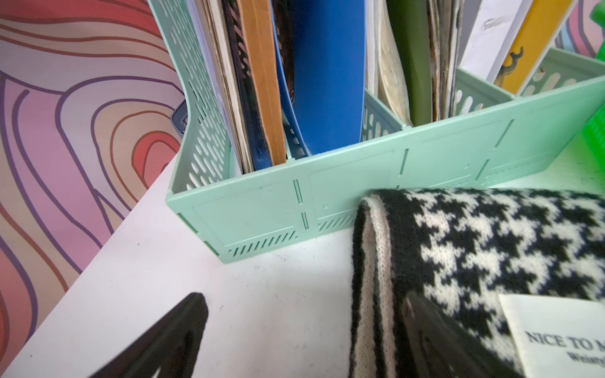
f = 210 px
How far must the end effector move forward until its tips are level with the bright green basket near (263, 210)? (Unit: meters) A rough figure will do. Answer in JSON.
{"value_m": 0.07}

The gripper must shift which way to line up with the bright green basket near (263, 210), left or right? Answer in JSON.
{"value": "left"}

